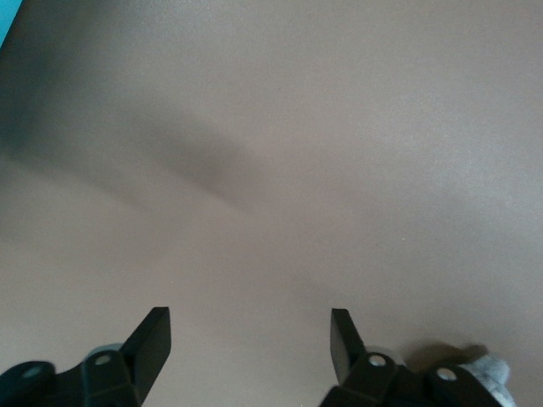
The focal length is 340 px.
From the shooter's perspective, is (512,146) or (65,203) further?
(65,203)

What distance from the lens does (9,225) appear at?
28.0 centimetres

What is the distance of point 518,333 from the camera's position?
29.5cm

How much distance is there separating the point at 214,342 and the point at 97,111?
218 millimetres

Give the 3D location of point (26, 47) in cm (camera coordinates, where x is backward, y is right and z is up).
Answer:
(-23.1, -16.7, 10.6)

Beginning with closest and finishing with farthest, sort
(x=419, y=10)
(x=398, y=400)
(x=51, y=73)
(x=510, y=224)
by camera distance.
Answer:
(x=398, y=400), (x=419, y=10), (x=51, y=73), (x=510, y=224)

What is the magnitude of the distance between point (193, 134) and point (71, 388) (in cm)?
17.9

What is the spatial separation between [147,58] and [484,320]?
1.113ft

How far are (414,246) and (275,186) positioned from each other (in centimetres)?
12.1

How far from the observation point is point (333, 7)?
217mm

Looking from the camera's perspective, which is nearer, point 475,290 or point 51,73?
point 51,73

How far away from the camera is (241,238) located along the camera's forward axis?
275mm

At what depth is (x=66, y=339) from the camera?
0.318 meters

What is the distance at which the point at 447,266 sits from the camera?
0.906 feet

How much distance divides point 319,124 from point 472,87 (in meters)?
0.106

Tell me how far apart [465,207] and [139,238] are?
10.15 inches

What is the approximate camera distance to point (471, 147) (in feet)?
0.798

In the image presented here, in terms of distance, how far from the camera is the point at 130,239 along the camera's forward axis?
27.9 cm

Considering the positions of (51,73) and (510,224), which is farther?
(510,224)

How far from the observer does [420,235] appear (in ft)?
0.879

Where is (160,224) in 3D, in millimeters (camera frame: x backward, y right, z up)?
(-273, -89, -17)

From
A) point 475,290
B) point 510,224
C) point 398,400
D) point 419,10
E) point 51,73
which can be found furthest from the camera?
point 475,290

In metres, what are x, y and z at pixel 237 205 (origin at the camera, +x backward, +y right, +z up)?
(-0.265, -0.026, -0.001)
